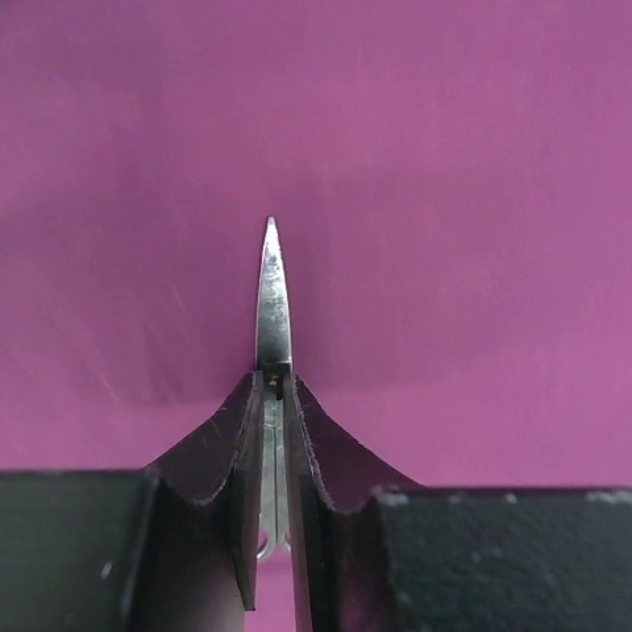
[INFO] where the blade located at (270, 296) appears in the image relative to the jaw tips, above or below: above
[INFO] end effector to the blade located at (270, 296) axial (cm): 1.0
